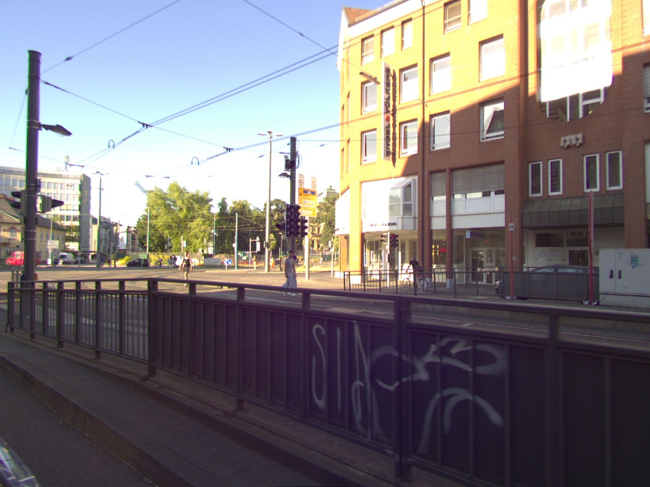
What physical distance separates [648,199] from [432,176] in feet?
32.4

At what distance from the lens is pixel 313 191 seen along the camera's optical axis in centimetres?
2993

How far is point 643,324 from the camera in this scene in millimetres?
8262

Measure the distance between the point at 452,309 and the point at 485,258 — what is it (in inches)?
730

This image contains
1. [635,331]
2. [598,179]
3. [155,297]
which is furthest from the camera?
[598,179]

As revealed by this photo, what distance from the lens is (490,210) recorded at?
2161 cm

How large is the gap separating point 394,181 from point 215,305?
50.7 feet

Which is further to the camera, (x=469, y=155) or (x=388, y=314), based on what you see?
(x=469, y=155)

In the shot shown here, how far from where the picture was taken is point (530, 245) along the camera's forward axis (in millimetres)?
22971

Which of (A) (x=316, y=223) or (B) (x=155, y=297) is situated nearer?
(B) (x=155, y=297)

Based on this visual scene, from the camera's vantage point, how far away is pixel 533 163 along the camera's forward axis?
2097 centimetres

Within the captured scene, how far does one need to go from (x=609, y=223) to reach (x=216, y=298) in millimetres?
17279

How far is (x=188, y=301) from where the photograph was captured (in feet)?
48.1

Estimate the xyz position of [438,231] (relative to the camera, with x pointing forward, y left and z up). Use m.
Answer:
(23.39, -6.46, 0.68)

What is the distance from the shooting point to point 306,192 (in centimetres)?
2894

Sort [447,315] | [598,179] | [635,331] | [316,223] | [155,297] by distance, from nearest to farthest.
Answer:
[635,331]
[447,315]
[155,297]
[598,179]
[316,223]

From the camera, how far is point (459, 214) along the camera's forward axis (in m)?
22.7

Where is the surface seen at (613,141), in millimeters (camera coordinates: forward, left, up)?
(18874, -13192, 4526)

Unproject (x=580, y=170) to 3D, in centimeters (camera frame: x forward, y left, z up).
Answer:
(1968, -1221, 340)

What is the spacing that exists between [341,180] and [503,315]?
22823 millimetres

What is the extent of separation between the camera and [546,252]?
22447 mm

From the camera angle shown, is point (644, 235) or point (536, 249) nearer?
point (644, 235)

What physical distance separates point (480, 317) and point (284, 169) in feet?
32.7
